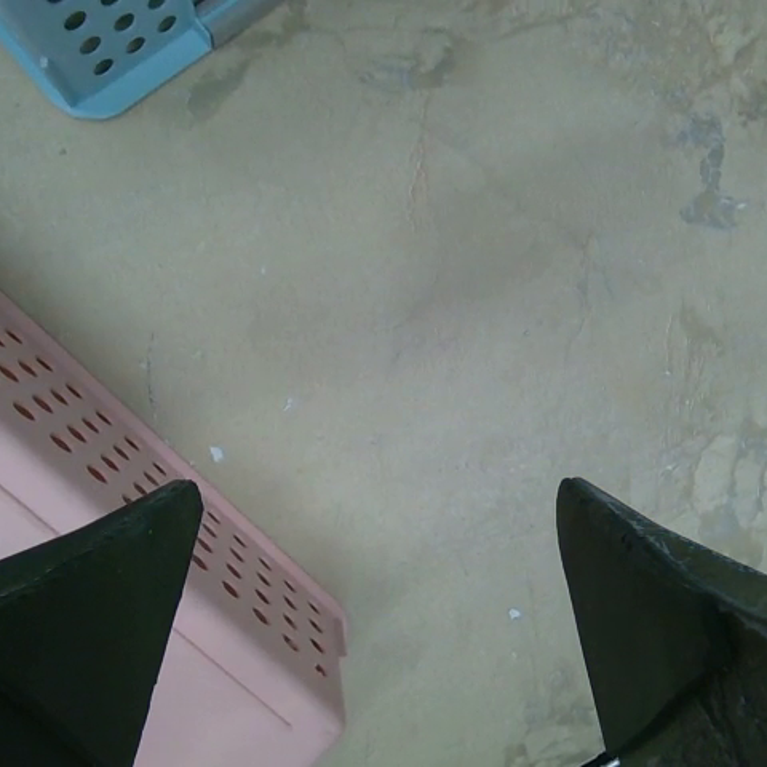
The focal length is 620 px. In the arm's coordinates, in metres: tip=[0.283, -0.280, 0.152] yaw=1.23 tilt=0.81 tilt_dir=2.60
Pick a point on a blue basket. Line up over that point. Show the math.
Blue basket: at (95, 55)
Where the gripper would land: (325, 431)
Gap right in the image: about -0.087 m
Gap up in the image: about 0.143 m
Image right, in the arm's axes = (cos(yaw), sin(yaw)) = (cos(1.23), sin(1.23)) = (0.334, 0.942)
Image up, in the arm's axes = (-sin(yaw), cos(yaw)) = (-0.942, 0.334)
Move = gap right * image right + gap up * image up = -0.087 * (0.334, 0.942) + 0.143 * (-0.942, 0.334) = (-0.164, -0.034) m
Goal = tip + move = (0.283, -0.280) + (-0.164, -0.034) = (0.119, -0.314) m
Length of the move = sqrt((-0.164)^2 + (-0.034)^2) = 0.167 m
Already lined up (within 0.02 m)? 0.167 >= 0.02, so no
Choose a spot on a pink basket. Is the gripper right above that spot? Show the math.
Pink basket: at (13, 448)
Where the gripper would land: (325, 431)
Gap right in the image: about -0.097 m
Gap up in the image: about 0.006 m (measured in the arm's xy plane; from this camera angle, the point appears below the landing spot)
Image right, in the arm's axes = (cos(yaw), sin(yaw)) = (cos(1.23), sin(1.23)) = (0.334, 0.942)
Image up, in the arm's axes = (-sin(yaw), cos(yaw)) = (-0.942, 0.334)
Move = gap right * image right + gap up * image up = -0.097 * (0.334, 0.942) + 0.006 * (-0.942, 0.334) = (-0.038, -0.089) m
Goal = tip + move = (0.283, -0.280) + (-0.038, -0.089) = (0.245, -0.369) m
Length of the move = sqrt((-0.038)^2 + (-0.089)^2) = 0.097 m
Lined up (within 0.02 m)? 0.097 >= 0.02, so no
